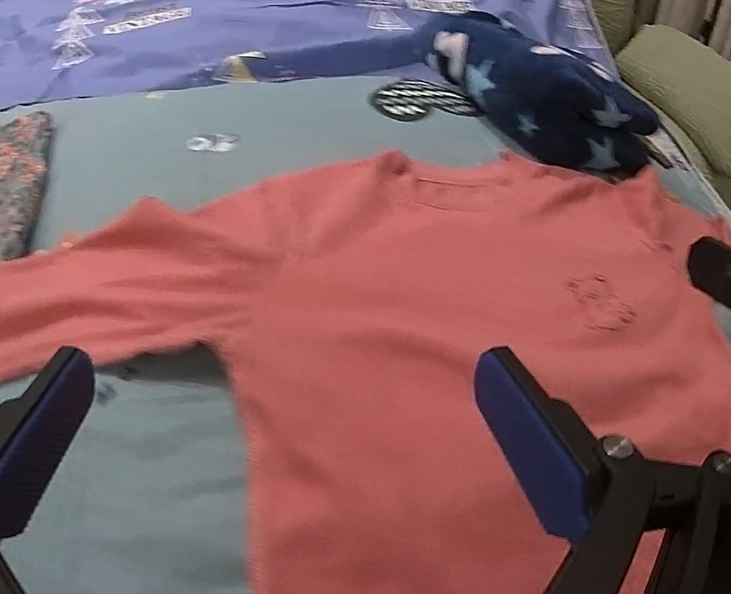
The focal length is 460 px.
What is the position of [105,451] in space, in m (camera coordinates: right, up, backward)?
(-0.125, -0.083, -0.194)

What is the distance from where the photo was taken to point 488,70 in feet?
1.395

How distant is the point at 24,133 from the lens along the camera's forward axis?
1.201 feet

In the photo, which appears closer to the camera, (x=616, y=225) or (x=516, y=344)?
(x=516, y=344)

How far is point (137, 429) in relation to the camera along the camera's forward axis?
20.4 centimetres

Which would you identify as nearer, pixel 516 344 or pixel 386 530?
pixel 386 530

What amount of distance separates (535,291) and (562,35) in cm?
86.7

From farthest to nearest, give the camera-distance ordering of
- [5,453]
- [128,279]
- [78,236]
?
[78,236] > [128,279] > [5,453]

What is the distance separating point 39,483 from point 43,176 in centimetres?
40.5

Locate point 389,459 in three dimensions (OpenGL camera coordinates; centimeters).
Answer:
(1.3, -7.7, -20.6)

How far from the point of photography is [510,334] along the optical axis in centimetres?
27.0

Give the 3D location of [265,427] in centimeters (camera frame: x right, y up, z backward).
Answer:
(-4.5, -6.3, -20.7)

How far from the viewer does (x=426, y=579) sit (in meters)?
0.171

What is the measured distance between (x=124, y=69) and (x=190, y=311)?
532 millimetres

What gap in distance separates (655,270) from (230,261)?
32.8 cm

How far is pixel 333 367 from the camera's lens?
235 mm

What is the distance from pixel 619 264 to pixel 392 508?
0.257 metres

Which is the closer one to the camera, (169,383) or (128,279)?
(169,383)

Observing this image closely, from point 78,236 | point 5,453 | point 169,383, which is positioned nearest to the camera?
point 5,453

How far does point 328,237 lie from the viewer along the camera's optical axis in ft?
0.992

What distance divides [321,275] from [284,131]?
0.179m

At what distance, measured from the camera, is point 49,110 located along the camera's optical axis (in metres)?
0.422

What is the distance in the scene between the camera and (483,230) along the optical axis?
331 mm
